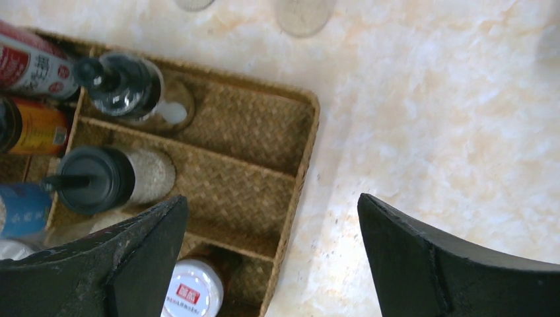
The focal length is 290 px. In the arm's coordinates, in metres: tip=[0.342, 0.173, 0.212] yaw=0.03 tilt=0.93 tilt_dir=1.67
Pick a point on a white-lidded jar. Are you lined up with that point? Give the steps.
White-lidded jar: at (192, 291)
Where the gripper would land if it went straight down: (289, 187)
Gap right in the image ~ -0.082 m
Gap up in the image ~ -0.090 m
Image right, in the arm's axes = (cos(yaw), sin(yaw)) = (cos(0.03), sin(0.03)) = (1.000, 0.030)
Image up, in the arm's axes = (-sin(yaw), cos(yaw)) = (-0.030, 1.000)
Move = gap right * image right + gap up * image up = -0.082 * (1.000, 0.030) + (-0.090) * (-0.030, 1.000) = (-0.079, -0.092) m
New position = tip + move = (0.342, 0.173) + (-0.079, -0.092) = (0.263, 0.081) m
Distance to move = sqrt((-0.079)**2 + (-0.092)**2) = 0.121 m
Lined up (within 0.02 m)? 0.121 >= 0.02, so no
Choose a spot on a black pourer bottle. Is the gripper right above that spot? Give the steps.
Black pourer bottle: at (122, 83)
Where the gripper would land if it went straight down: (289, 187)
Gap right in the image ~ -0.133 m
Gap up in the image ~ 0.089 m
Image right, in the arm's axes = (cos(yaw), sin(yaw)) = (cos(0.03), sin(0.03)) = (1.000, 0.030)
Image up, in the arm's axes = (-sin(yaw), cos(yaw)) = (-0.030, 1.000)
Move = gap right * image right + gap up * image up = -0.133 * (1.000, 0.030) + 0.089 * (-0.030, 1.000) = (-0.136, 0.085) m
New position = tip + move = (0.342, 0.173) + (-0.136, 0.085) = (0.206, 0.258) m
Distance to move = sqrt((-0.136)**2 + 0.085**2) = 0.160 m
Lined up (within 0.02 m)? 0.160 >= 0.02, so no
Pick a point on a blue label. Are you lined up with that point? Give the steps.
Blue label: at (20, 208)
Where the gripper would land if it went straight down: (289, 187)
Gap right in the image ~ -0.272 m
Gap up in the image ~ -0.021 m
Image right, in the arm's axes = (cos(yaw), sin(yaw)) = (cos(0.03), sin(0.03)) = (1.000, 0.030)
Image up, in the arm's axes = (-sin(yaw), cos(yaw)) = (-0.030, 1.000)
Move = gap right * image right + gap up * image up = -0.272 * (1.000, 0.030) + (-0.021) * (-0.030, 1.000) = (-0.271, -0.029) m
New position = tip + move = (0.342, 0.173) + (-0.271, -0.029) = (0.071, 0.144) m
Distance to move = sqrt((-0.271)**2 + (-0.029)**2) = 0.273 m
Lined up (within 0.02 m)? 0.273 >= 0.02, so no
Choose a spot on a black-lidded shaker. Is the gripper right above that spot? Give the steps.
Black-lidded shaker: at (109, 177)
Where the gripper would land if it went straight down: (289, 187)
Gap right in the image ~ -0.153 m
Gap up in the image ~ 0.011 m
Image right, in the arm's axes = (cos(yaw), sin(yaw)) = (cos(0.03), sin(0.03)) = (1.000, 0.030)
Image up, in the arm's axes = (-sin(yaw), cos(yaw)) = (-0.030, 1.000)
Move = gap right * image right + gap up * image up = -0.153 * (1.000, 0.030) + 0.011 * (-0.030, 1.000) = (-0.153, 0.006) m
New position = tip + move = (0.342, 0.173) + (-0.153, 0.006) = (0.189, 0.179) m
Distance to move = sqrt((-0.153)**2 + 0.006**2) = 0.153 m
Lined up (within 0.02 m)? 0.153 >= 0.02, so no
